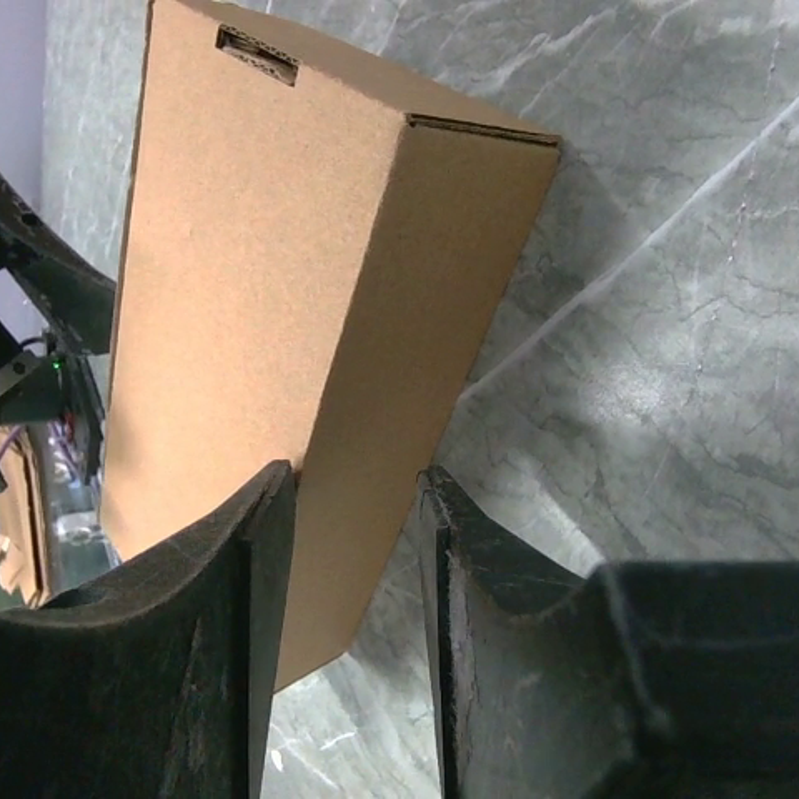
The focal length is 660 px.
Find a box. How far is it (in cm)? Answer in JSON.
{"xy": [335, 208], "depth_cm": 12.2}
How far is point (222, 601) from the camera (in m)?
0.084
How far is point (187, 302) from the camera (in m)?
0.168
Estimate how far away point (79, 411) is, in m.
0.565
